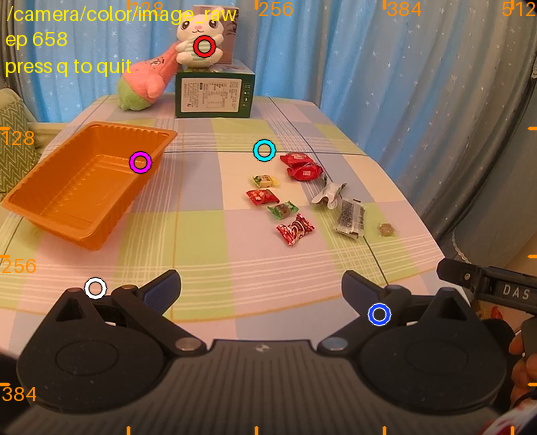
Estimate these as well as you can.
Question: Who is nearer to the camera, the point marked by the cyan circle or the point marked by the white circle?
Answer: The point marked by the white circle

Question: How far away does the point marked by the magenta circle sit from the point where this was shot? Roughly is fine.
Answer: 0.44 meters

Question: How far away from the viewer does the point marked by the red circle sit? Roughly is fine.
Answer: 0.52 meters

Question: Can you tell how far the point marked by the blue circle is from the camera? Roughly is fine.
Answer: 0.07 meters

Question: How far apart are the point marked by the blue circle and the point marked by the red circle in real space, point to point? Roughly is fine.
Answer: 0.66 meters

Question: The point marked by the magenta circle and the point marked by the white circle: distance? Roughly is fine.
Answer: 0.27 meters

